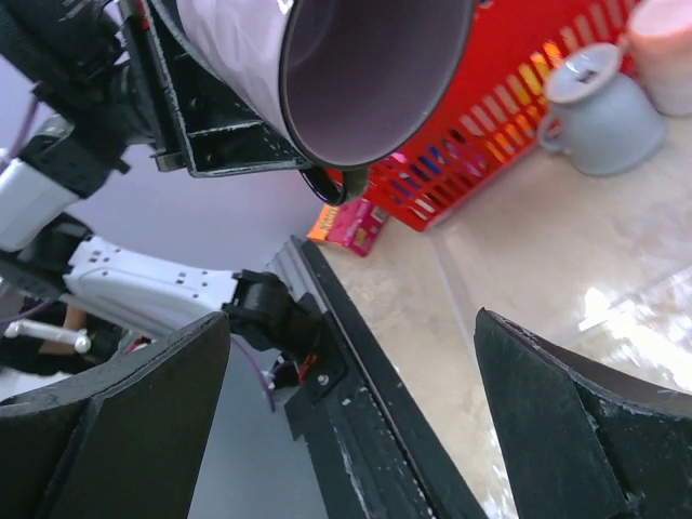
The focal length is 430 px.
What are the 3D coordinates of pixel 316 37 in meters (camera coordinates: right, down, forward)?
(-0.019, -0.114, 0.210)

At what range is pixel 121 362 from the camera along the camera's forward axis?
0.308 feet

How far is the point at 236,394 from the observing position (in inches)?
28.12

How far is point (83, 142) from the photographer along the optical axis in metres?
0.30

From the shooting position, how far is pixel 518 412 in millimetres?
108

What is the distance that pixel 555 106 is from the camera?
1.312 feet

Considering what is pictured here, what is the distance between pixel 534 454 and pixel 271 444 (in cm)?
54.3

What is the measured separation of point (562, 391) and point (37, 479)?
0.09 m

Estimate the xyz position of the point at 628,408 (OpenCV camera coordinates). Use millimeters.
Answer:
(42, 22, 64)

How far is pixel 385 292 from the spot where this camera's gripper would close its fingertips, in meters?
0.43

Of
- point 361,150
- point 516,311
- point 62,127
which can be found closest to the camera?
point 361,150

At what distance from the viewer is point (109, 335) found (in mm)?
1564

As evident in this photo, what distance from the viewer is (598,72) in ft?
1.22

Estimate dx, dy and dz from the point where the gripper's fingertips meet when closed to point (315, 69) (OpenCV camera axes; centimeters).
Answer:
(-1.8, -11.5, 5.9)

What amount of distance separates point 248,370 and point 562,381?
27.52 inches

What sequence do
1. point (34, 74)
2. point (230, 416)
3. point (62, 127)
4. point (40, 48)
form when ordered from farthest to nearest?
point (230, 416) > point (62, 127) > point (34, 74) > point (40, 48)

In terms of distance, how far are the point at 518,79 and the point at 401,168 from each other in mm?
150

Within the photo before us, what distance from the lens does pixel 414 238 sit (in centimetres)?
59.4

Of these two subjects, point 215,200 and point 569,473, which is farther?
point 215,200

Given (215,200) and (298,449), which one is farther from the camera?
(215,200)

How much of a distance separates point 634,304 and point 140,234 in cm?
75.4

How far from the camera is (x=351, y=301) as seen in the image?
62.6 cm

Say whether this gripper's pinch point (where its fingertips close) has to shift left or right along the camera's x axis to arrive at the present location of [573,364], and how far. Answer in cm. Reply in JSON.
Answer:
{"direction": "right", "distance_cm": 4.9}

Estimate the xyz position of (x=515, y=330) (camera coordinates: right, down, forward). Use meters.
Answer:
(0.044, 0.017, 0.116)

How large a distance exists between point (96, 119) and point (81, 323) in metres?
1.47

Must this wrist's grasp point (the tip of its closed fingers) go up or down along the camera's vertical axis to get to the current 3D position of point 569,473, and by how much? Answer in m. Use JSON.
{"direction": "down", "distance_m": 0.023}

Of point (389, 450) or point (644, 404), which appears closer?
point (644, 404)
